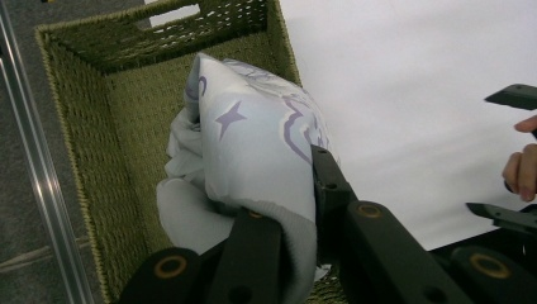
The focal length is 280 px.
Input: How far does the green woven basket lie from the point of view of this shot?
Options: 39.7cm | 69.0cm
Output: 39.7cm
